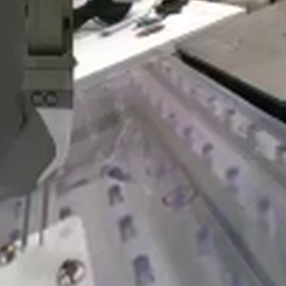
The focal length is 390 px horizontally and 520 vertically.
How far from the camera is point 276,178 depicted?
0.164 meters

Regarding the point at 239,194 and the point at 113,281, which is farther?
the point at 239,194

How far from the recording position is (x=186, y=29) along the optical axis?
2.282 ft

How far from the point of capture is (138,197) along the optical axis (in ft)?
0.586

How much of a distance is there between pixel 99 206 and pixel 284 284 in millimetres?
87

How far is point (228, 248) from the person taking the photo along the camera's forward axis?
0.139m

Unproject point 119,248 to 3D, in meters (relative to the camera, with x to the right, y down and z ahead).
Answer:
(-0.010, 0.031, 0.154)

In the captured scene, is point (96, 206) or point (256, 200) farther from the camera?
point (96, 206)

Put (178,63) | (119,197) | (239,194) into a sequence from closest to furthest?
(239,194) < (119,197) < (178,63)

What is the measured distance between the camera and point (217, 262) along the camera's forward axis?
13.5 centimetres

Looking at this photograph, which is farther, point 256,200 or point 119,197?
point 119,197

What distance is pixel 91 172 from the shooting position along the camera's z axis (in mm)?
210

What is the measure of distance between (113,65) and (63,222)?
501mm

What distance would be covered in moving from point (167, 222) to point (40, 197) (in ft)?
0.254

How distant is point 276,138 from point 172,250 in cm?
7.4

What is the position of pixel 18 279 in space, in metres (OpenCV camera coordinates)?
(-0.046, 0.038, 0.141)

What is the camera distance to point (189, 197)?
0.168 m

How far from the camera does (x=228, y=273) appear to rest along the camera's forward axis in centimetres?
13.0

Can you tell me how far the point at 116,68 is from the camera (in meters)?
0.647

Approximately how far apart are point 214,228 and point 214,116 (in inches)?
3.34

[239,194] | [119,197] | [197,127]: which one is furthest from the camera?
[197,127]

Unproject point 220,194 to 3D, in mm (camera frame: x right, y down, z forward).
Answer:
(32, 16, 165)

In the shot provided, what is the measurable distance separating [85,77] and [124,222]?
492mm
